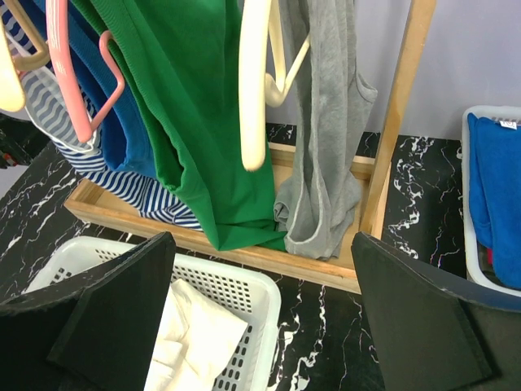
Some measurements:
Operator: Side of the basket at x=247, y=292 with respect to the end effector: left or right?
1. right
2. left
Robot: 2.
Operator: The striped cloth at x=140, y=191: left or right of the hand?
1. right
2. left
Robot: 2.
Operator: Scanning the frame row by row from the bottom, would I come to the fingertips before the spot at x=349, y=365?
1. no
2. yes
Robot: 1.
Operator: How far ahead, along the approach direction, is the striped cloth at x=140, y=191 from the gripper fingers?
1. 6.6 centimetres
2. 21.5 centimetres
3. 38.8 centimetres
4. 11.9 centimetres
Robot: 2.
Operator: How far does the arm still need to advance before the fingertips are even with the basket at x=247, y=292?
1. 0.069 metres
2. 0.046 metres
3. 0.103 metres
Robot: 3.
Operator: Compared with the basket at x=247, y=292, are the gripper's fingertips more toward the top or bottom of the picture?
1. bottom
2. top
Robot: 2.
